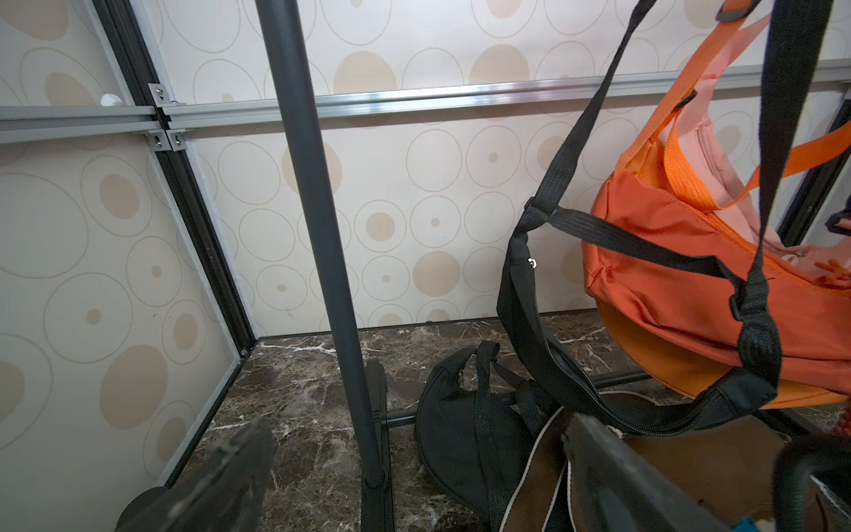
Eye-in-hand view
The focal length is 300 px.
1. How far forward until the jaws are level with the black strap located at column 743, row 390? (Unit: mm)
approx. 111 millimeters
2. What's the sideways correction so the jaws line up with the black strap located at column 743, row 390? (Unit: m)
right by 0.262 meters
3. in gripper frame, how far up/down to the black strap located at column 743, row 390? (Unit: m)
down by 0.107 meters
